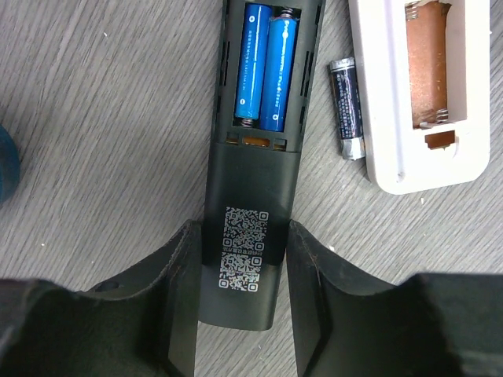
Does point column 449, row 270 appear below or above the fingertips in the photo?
below
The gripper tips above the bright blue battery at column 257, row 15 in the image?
no
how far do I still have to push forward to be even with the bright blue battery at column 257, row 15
about 4.4 cm
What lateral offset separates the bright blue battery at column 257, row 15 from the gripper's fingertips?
right: 0.6 cm
